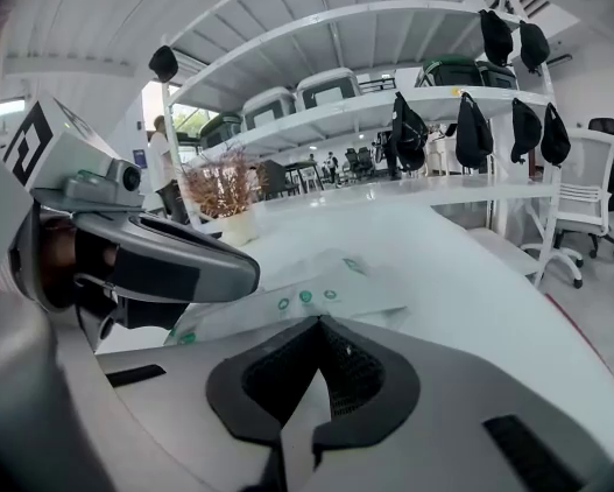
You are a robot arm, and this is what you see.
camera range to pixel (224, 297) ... 94 millimetres
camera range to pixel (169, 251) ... 75 millimetres
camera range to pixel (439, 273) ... 174 millimetres
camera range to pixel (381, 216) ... 418 millimetres
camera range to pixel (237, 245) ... 454 millimetres
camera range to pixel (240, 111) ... 1157 millimetres
